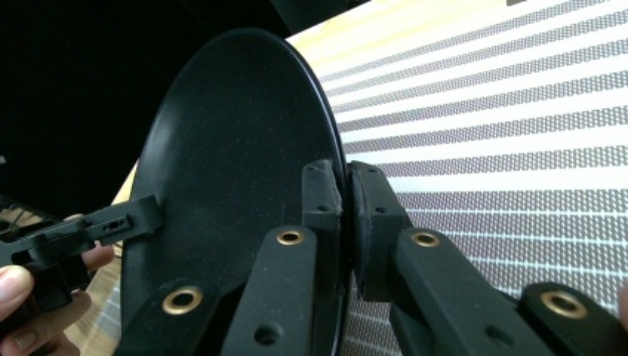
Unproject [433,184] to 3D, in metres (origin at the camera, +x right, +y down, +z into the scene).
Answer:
(0.070, 0.004, 0.189)

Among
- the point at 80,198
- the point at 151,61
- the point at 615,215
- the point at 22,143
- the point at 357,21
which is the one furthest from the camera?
the point at 151,61

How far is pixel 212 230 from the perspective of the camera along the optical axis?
0.201 metres

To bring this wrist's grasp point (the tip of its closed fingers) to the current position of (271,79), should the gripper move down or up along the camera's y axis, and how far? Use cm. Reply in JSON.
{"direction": "up", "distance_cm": 5.8}

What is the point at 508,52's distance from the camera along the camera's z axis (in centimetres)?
20.7

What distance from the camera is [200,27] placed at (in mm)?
1276

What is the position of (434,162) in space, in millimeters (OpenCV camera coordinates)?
(74, -9, 196)

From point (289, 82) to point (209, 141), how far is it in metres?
0.082

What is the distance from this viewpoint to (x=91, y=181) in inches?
41.35

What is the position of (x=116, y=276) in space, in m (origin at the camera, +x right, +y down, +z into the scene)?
(-0.223, 0.112, 0.362)

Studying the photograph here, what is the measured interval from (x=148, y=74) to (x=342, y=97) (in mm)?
1159

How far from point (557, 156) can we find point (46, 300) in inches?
11.93

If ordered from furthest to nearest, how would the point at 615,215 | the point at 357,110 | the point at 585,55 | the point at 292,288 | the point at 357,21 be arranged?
the point at 357,21
the point at 357,110
the point at 585,55
the point at 615,215
the point at 292,288

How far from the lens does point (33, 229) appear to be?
230 mm

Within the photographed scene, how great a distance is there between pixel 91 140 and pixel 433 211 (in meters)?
1.192

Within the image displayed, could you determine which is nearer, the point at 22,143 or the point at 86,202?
the point at 22,143

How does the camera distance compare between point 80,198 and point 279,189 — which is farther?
point 80,198

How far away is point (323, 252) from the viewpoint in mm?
79

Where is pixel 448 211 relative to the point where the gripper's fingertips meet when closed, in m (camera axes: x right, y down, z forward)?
(0.065, 0.012, 0.063)

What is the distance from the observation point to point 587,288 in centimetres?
12.5

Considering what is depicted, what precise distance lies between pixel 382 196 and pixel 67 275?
230 millimetres

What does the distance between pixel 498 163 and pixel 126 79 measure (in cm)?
128.1

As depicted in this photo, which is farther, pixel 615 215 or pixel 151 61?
pixel 151 61

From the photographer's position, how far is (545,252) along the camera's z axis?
139mm

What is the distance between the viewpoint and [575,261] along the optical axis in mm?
132

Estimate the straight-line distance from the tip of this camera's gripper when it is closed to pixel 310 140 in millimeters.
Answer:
40

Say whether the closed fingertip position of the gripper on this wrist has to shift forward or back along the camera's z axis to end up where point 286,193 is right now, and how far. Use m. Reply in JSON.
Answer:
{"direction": "forward", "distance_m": 0.050}
